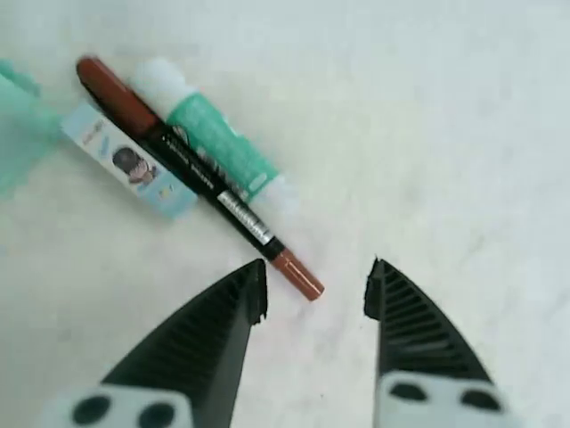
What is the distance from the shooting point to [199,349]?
92 mm

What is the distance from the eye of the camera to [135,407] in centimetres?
7.1

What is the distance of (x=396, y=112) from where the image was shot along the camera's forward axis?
181 millimetres

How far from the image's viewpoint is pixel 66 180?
173mm

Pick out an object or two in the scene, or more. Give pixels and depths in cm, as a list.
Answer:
- small blue block (124, 164): 16.2 cm
- pen (192, 174): 16.5 cm
- glue stick (219, 144): 15.8 cm

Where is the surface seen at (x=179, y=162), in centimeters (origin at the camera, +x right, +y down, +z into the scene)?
(-4.7, -2.1, 16.5)

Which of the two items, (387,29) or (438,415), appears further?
(387,29)

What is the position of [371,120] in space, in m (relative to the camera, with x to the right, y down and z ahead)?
(0.035, -0.042, 0.180)

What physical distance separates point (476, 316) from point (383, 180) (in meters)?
0.073

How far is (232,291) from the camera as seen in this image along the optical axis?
11.6 centimetres

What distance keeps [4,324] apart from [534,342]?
0.756ft

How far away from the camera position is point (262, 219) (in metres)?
0.175

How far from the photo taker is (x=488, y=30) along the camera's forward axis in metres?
0.184

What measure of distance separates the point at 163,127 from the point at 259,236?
0.195ft

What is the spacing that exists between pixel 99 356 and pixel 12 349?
0.120 feet

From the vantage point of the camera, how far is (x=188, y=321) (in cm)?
10.0
